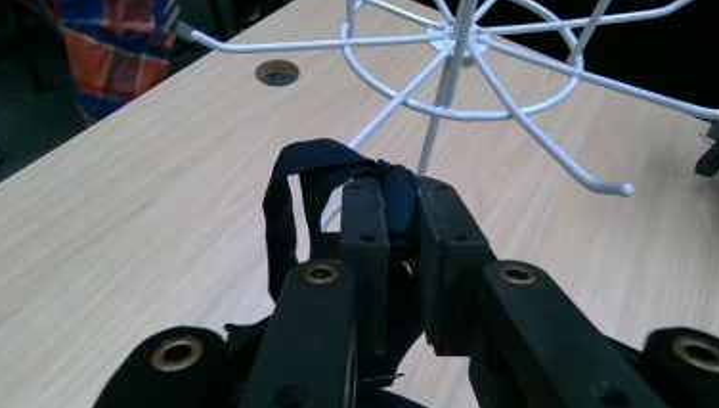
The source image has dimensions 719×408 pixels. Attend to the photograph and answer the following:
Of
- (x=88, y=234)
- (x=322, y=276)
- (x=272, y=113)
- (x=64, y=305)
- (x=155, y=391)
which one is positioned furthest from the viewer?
(x=272, y=113)

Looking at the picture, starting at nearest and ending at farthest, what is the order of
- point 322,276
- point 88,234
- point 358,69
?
1. point 322,276
2. point 358,69
3. point 88,234

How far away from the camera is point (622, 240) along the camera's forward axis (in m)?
0.374

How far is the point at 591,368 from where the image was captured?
5.3 cm

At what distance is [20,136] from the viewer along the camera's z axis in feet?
3.956

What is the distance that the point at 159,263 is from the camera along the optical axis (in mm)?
325

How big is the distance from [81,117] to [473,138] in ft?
4.194

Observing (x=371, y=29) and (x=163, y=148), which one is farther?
(x=371, y=29)

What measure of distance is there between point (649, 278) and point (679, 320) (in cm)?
3.9

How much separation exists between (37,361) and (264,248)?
0.546ft

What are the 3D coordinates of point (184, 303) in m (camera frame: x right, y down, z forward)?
(-0.129, 0.074, 0.307)

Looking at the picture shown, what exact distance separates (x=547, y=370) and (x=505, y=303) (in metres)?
0.015

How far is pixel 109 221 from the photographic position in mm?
344

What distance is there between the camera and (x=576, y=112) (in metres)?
0.477

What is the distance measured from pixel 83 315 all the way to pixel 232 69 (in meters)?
0.295

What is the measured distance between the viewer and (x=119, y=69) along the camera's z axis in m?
0.873

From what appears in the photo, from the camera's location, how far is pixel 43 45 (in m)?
1.381

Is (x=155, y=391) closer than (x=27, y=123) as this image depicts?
Yes

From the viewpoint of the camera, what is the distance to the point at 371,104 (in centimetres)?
45.6

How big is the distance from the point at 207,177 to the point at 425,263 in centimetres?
32.7

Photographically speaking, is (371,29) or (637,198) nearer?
(637,198)

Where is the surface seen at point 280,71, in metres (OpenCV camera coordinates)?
(-0.090, -0.151, 0.479)

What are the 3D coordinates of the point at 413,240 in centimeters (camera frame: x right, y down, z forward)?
(1.3, 0.9, 10.0)
